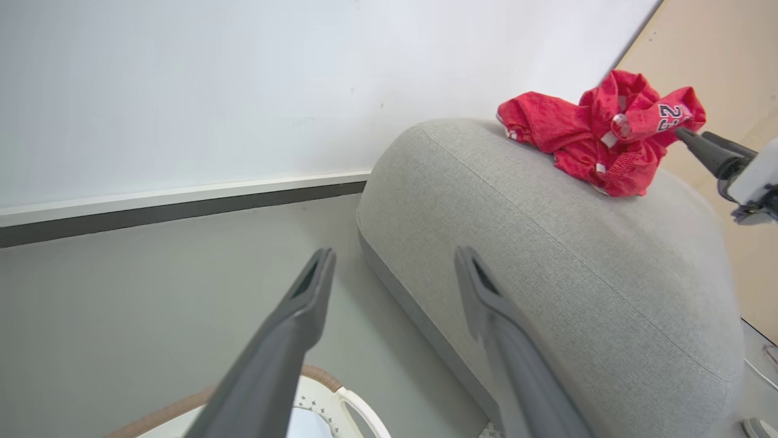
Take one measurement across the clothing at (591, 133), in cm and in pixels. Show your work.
Real span ≈ 16.1 cm
Edge pixels: (570, 175), (623, 71)
Apparent span = √((623 − 570)² + (175 − 71)²) = 117 px
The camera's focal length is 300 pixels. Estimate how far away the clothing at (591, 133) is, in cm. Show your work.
Depth = focal length × real span / apparent span = 300 × 16.1 / 117 = 41.3 cm
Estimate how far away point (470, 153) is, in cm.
42.6
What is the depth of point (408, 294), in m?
0.507
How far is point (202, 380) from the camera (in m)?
0.396
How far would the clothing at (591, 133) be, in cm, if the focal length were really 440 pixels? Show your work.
Depth = focal length × real span / apparent span = 440 × 16.1 / 117 = 60.5 cm
